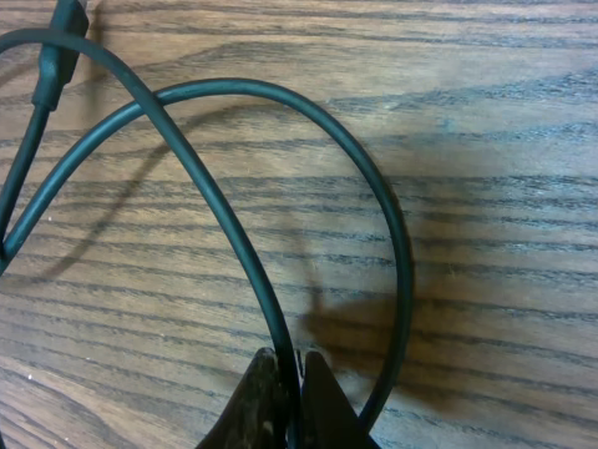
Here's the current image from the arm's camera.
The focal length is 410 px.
The surface at (510, 354) or the surface at (193, 398), which one's closer?
the surface at (510, 354)
How far does the surface at (113, 92) lie from the point of view of this shot, in cm? No need to be exact.
13 centimeters
Depth of the surface at (112, 28) from the viewer, in cm? No need to be exact.
13 centimeters
Determine whether the surface at (44, 304) or the surface at (459, 298) is closer to the camera.
the surface at (459, 298)
What's the 3D distance the surface at (193, 398) to the surface at (75, 296), in cm? No need to be exact.
6 centimeters
